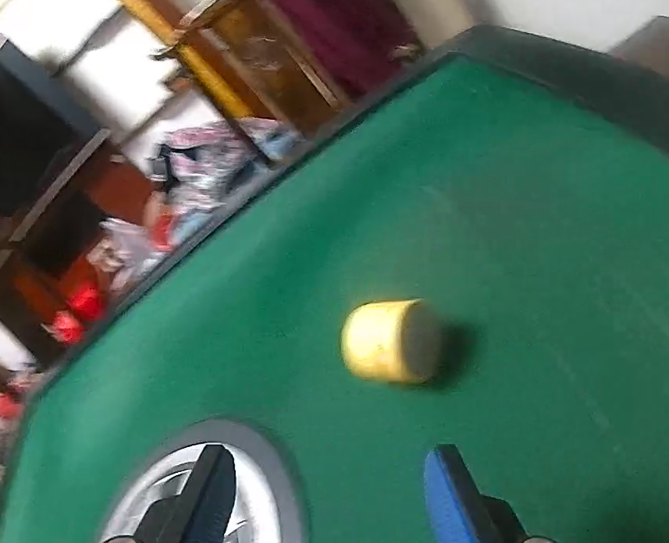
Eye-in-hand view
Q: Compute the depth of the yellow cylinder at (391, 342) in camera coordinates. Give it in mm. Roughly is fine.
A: 214 mm.
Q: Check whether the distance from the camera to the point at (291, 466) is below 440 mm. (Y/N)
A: Y.
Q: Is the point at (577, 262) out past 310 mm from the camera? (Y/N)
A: N.
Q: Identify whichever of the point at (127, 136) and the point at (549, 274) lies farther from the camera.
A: The point at (127, 136).
